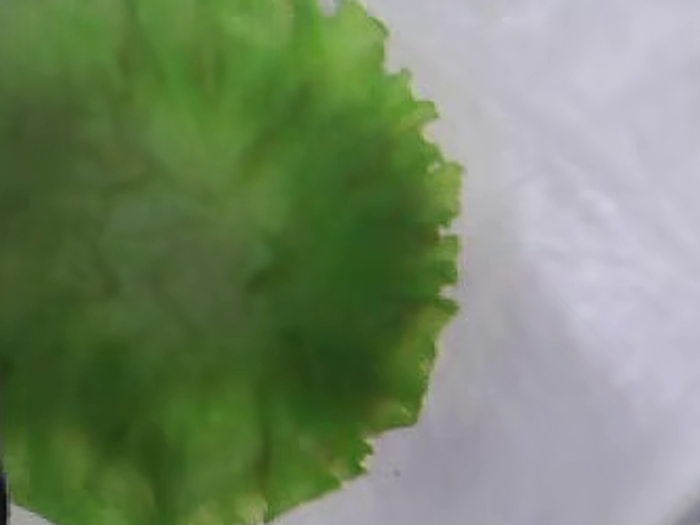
Q1. Which direction and how far sideways to align the fingertips with the lettuce?
A1. 39 millimetres left

Q2. Estimate how much forward motion is left before the fingertips come level with the lettuce.
A2. 80 millimetres

